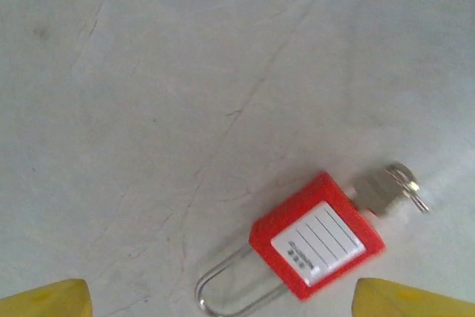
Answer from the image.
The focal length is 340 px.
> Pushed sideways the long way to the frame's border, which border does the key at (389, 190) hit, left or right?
Left.
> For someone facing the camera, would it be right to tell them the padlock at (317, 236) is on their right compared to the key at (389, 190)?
Yes.
